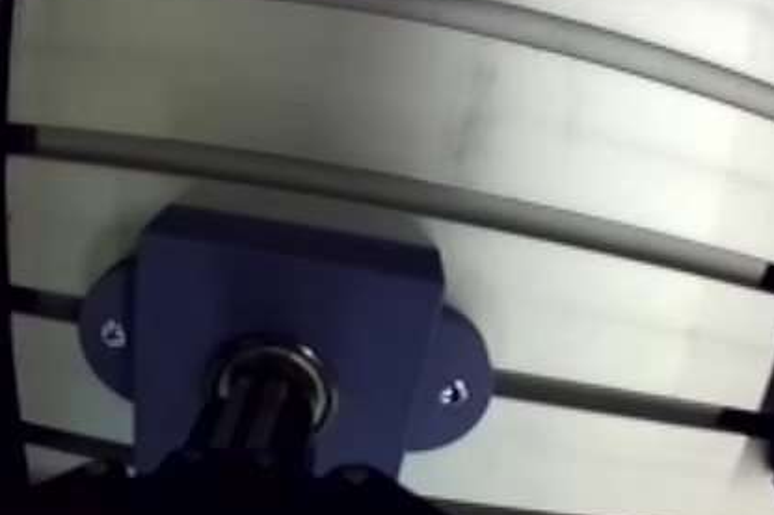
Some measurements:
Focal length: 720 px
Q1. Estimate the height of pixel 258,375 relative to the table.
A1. 3 cm

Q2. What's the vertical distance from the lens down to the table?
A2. 18 cm

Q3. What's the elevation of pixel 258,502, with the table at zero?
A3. 9 cm

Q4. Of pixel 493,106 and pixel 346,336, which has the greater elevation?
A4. pixel 346,336

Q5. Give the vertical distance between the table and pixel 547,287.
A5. 0 cm

